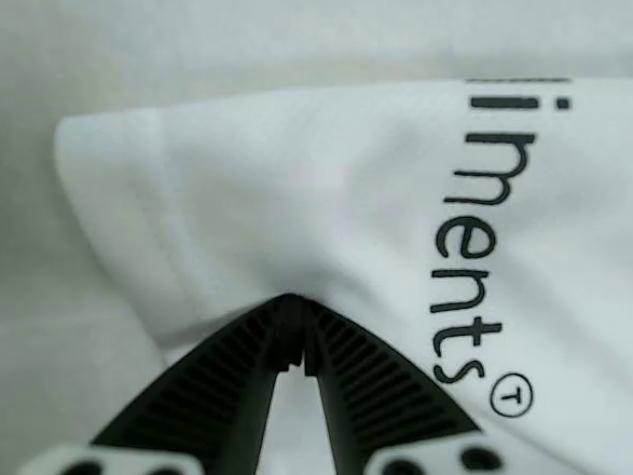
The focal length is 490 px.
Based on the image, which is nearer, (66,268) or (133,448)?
(133,448)

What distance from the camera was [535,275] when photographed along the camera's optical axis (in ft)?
0.48

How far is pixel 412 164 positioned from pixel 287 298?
53 millimetres

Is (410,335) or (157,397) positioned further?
(410,335)

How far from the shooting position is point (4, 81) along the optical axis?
0.10 metres

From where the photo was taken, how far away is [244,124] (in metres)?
0.10

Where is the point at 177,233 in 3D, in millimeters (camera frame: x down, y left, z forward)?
(-1, 33, 117)

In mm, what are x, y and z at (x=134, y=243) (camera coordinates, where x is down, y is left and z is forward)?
(1, 44, 119)

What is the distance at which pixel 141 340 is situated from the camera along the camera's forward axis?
130 millimetres

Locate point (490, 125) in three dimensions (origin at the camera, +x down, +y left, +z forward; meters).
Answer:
(-0.024, -0.038, 0.106)

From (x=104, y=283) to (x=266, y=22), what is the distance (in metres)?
0.08

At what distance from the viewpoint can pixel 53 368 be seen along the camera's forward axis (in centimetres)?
13.1

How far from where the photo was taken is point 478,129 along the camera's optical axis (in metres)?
0.11

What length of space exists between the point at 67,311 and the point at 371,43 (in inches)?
3.91

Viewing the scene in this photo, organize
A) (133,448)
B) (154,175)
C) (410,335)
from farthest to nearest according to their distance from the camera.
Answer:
(410,335), (154,175), (133,448)

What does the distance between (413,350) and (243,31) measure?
0.10 m

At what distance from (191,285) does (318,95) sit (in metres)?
0.06

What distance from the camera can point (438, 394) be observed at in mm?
106

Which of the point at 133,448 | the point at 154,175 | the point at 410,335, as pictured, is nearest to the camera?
the point at 133,448

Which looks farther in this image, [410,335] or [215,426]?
[410,335]

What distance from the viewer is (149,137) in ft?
0.35

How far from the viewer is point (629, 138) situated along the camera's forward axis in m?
0.11

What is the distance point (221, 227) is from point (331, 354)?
41 mm
